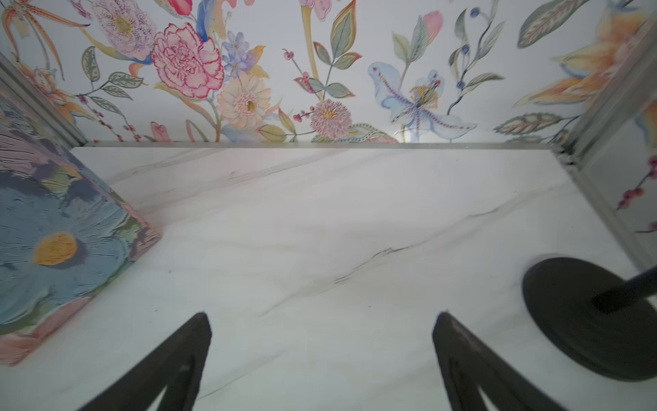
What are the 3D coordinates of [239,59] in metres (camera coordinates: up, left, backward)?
(0.248, 0.158, -0.451)

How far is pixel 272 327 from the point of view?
28.1cm

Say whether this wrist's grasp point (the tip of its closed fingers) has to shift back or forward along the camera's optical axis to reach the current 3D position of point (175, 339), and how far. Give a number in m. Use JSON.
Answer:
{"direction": "back", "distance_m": 0.018}

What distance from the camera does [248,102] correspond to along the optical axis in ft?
1.67

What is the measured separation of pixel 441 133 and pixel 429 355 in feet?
1.29

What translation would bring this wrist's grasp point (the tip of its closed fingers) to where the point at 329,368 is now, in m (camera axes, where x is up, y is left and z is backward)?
(-0.125, -0.012, -0.155)

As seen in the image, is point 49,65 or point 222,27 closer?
point 222,27

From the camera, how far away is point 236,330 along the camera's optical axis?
0.932ft

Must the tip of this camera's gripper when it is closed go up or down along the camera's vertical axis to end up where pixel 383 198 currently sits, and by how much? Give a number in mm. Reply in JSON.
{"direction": "up", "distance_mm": 45}

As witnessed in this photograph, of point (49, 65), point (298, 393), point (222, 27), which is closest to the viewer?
point (298, 393)

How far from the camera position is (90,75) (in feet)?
1.71

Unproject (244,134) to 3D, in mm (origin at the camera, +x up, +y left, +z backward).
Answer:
(138, 184, -565)

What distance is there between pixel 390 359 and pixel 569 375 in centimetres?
16.9

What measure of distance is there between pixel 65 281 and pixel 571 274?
1.997ft

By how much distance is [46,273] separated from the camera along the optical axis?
265 millimetres

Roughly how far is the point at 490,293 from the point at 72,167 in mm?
520

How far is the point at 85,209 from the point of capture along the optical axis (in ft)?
0.94

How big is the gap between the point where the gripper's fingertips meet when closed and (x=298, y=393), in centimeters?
20.3

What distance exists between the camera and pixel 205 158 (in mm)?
520

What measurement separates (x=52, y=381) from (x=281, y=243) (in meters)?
0.30

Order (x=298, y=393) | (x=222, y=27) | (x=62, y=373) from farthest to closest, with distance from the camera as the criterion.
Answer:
(x=222, y=27) > (x=62, y=373) > (x=298, y=393)

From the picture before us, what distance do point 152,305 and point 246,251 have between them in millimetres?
139

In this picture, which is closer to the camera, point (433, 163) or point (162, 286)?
point (162, 286)

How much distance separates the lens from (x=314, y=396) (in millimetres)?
235

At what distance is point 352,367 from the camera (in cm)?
24.7

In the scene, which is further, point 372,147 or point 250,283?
point 372,147

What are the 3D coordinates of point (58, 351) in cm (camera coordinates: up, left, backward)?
(-18.8, 33.4, -29.3)
